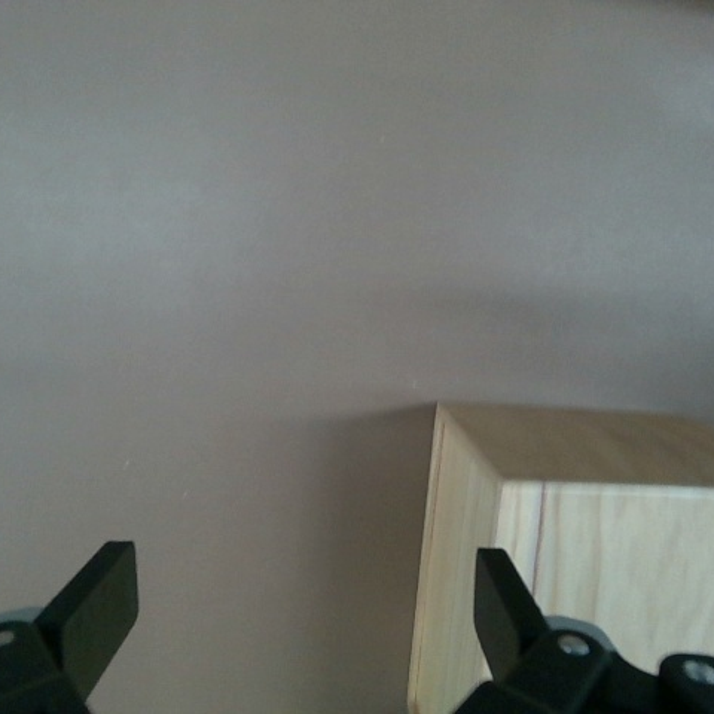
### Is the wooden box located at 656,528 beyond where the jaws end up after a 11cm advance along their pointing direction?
yes

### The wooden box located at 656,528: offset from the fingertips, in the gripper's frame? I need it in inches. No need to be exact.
right 9in, then down 3in, then forward 9in

